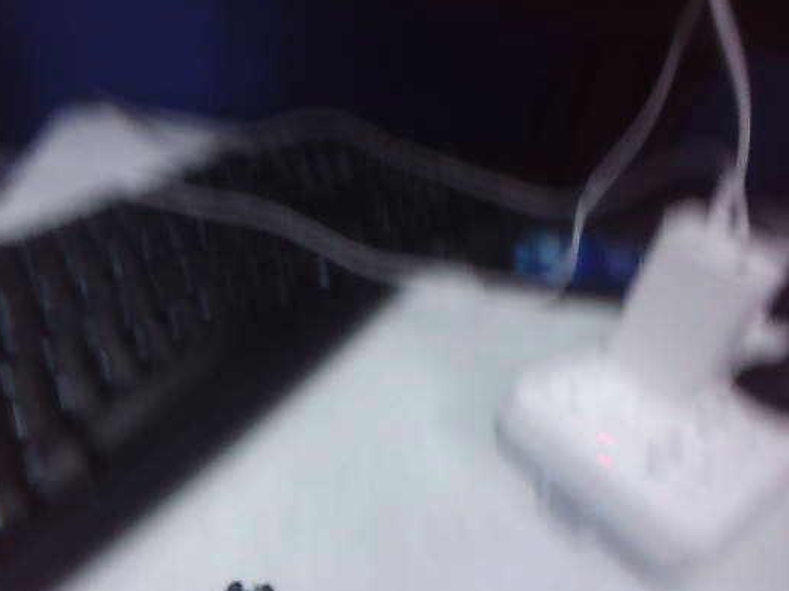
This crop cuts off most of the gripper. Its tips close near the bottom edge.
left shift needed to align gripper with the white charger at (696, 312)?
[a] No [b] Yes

[a]

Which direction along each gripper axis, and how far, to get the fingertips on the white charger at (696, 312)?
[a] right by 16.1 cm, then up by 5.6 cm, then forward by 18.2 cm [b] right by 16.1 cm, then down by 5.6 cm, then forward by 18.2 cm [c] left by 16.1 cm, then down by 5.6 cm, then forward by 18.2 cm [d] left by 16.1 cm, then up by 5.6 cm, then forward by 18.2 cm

[b]

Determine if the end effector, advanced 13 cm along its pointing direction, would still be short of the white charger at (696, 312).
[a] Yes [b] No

[a]

